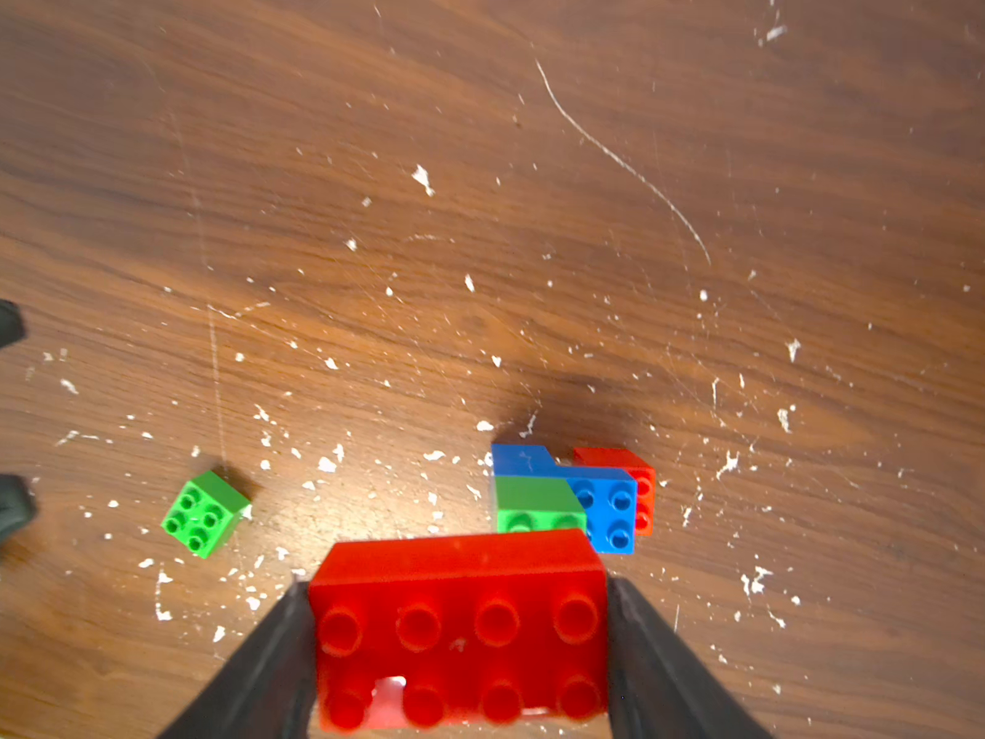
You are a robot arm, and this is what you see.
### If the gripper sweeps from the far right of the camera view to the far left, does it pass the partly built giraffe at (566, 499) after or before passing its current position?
Before

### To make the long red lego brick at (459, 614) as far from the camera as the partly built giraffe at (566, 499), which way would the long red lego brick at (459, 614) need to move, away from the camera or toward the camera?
Away from the camera

